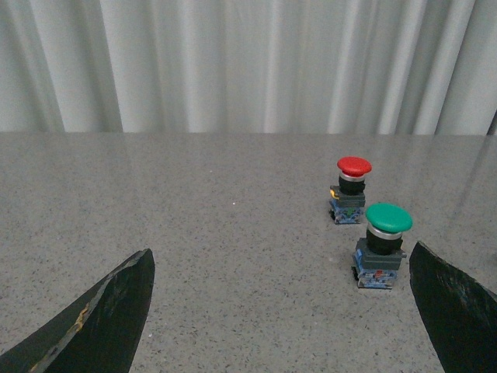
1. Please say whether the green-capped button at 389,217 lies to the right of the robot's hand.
Yes
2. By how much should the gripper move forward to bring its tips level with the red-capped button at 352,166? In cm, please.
23.4
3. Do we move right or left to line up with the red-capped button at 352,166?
right
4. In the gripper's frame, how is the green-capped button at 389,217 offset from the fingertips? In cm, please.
right by 11.1, down by 8.1, forward by 13.8
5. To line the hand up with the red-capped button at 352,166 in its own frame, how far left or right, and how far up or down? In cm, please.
right by 10.8, down by 7.9
